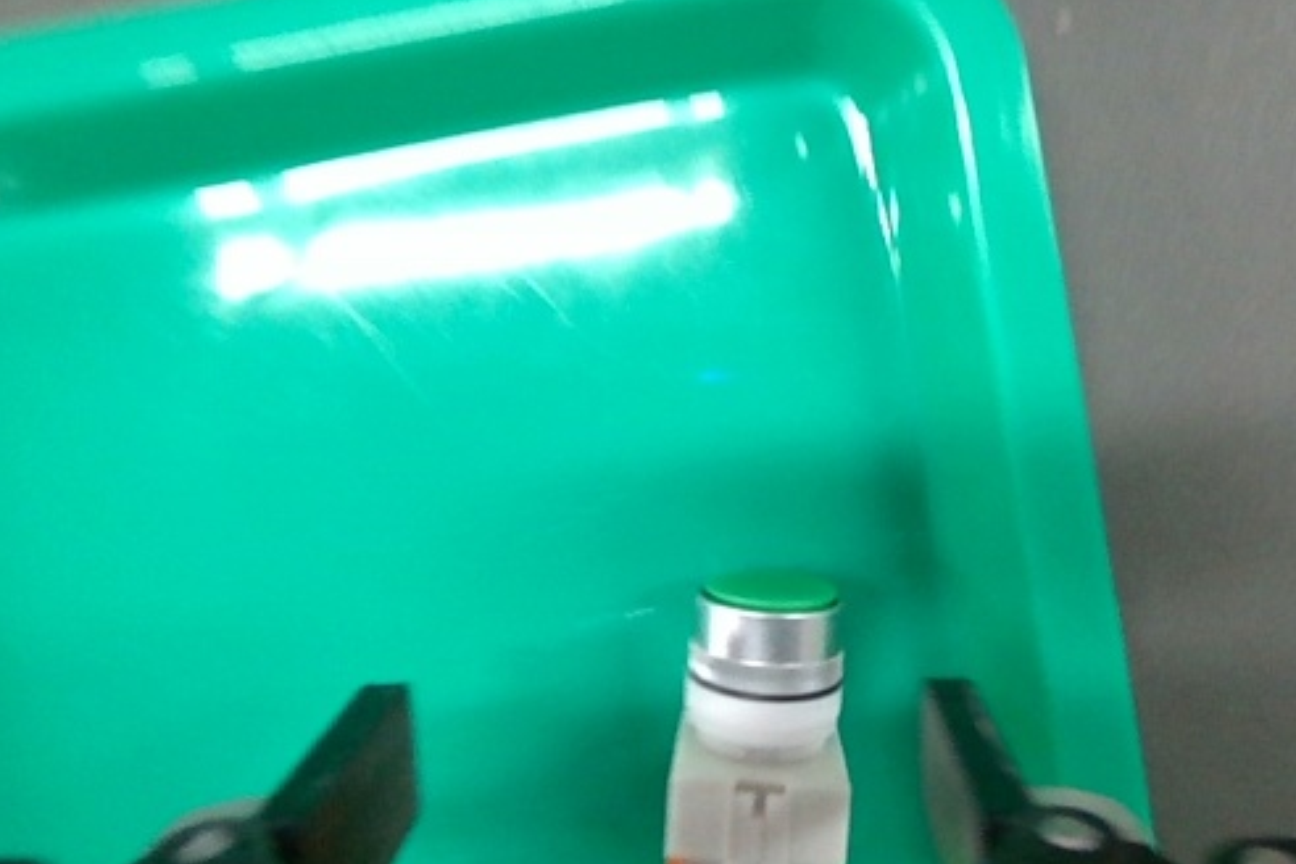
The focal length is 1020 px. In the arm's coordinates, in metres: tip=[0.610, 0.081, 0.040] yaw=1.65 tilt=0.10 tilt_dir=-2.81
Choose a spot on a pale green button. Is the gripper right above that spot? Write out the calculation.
Pale green button: pixel (762, 773)
Going straight down, the gripper lands at: (678, 731)
Error right in the image ≈ 0.015 m
Error up in the image ≈ -0.005 m
Image right, in the arm's axes = (cos(yaw), sin(yaw)) = (cos(1.65), sin(1.65)) = (-0.079, 0.997)
Image up, in the arm's axes = (-sin(yaw), cos(yaw)) = (-0.997, -0.079)
Move = error right × image right + error up × image up = 0.015 × (-0.079, 0.997) + (-0.005) × (-0.997, -0.079) = (0.004, 0.015) m
New position = tip + move = (0.610, 0.081) + (0.004, 0.015) = (0.614, 0.096) m
Length of the move = √(0.004² + 0.015²) = 0.016 m
Lined up (within 0.02 m)? 0.016 < 0.02, so yes
